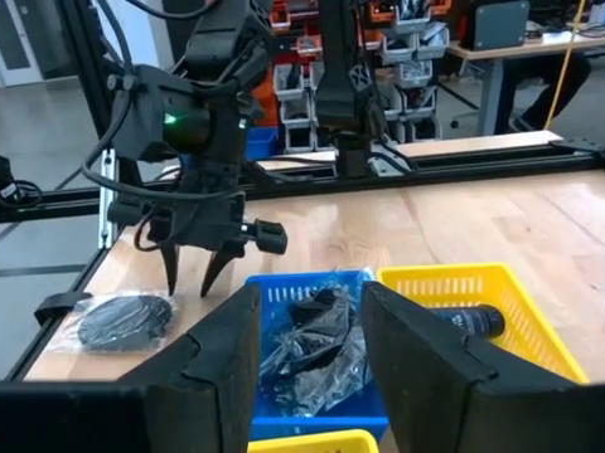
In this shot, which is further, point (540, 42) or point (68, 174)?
point (68, 174)

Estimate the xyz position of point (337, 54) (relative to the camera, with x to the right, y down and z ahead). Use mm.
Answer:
(44, -228, 543)

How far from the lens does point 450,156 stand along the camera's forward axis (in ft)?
2.223

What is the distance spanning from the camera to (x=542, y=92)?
2.568 meters

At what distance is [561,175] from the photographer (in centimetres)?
63.6

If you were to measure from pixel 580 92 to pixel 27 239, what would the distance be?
450.0cm

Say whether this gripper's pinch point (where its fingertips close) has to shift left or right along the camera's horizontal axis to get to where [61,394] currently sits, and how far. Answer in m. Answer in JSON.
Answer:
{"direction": "left", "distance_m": 0.022}

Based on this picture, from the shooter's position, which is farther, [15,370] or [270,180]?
[270,180]

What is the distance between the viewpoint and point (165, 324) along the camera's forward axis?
40.5 cm

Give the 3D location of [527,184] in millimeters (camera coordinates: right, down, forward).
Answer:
(326, -62, 618)

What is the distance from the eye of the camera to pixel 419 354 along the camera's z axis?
0.074 meters

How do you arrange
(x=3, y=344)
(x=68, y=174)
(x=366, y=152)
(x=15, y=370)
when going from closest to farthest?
(x=15, y=370)
(x=366, y=152)
(x=3, y=344)
(x=68, y=174)

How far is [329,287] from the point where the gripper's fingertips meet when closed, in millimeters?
247

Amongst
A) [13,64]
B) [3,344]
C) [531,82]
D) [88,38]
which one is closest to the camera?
[88,38]

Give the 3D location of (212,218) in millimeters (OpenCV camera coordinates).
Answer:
(-81, -7, 360)

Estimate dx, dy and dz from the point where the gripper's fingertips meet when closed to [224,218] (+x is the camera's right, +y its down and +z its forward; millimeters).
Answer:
(-72, -26, 254)

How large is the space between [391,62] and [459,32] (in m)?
0.340

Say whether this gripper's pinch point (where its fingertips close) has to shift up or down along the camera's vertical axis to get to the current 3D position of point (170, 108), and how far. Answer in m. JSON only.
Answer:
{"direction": "up", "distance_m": 0.116}

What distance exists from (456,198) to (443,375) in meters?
0.574

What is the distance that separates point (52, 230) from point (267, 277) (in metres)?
2.546

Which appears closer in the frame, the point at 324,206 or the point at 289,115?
the point at 324,206

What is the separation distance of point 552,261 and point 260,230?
1.043 feet

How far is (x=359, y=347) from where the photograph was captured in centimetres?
28.7

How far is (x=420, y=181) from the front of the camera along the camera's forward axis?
25.29 inches

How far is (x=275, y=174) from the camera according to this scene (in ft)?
2.142

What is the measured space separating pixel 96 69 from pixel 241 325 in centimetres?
58.1

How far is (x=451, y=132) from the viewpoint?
2977 millimetres
